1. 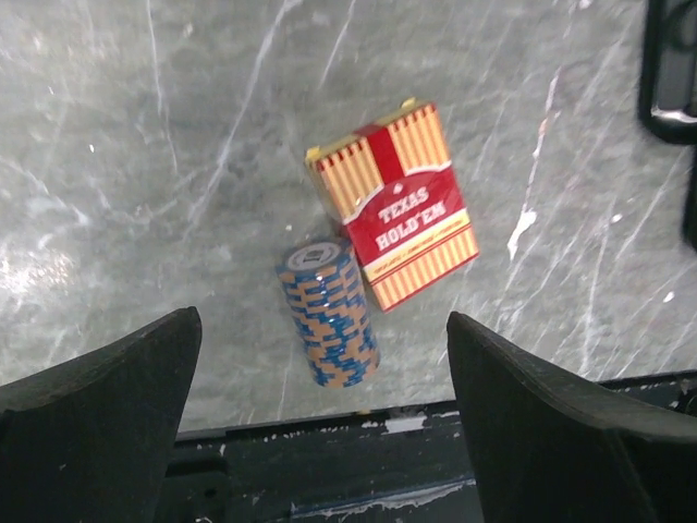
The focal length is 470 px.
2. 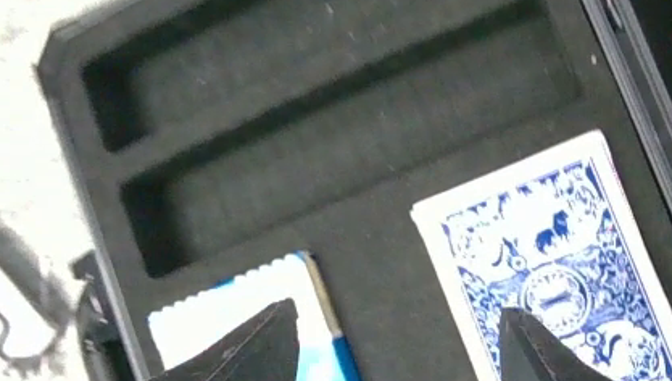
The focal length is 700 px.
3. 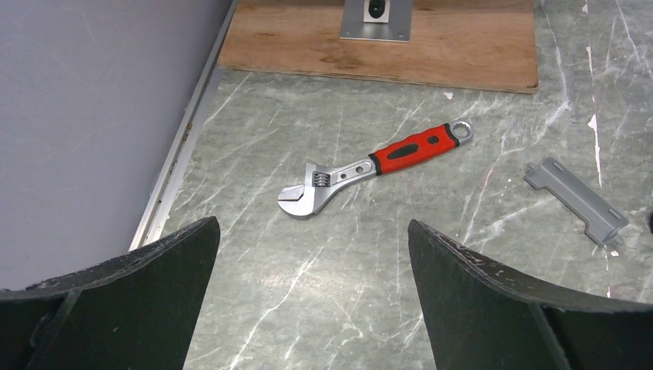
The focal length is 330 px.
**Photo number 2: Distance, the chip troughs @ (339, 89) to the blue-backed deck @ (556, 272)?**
I'd say 104 millimeters.

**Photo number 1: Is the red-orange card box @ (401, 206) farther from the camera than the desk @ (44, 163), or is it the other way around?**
That's the red-orange card box.

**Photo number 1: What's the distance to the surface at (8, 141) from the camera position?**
184 millimeters or so.

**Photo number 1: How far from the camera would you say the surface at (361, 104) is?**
Roughly 234 millimeters.

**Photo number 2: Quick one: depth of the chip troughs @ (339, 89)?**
That's 264 millimeters.

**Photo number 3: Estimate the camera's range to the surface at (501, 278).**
I'd say 82 millimeters.

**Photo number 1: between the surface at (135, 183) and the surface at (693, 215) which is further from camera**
Looks like the surface at (693, 215).

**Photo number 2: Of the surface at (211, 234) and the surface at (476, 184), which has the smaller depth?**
The surface at (476, 184), I think.

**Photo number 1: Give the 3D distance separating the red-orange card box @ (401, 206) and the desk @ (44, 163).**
Straight line: 160 millimeters.

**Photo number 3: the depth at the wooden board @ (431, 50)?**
Roughly 458 millimeters from the viewpoint.

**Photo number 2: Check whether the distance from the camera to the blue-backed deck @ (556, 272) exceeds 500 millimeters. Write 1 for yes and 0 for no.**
0

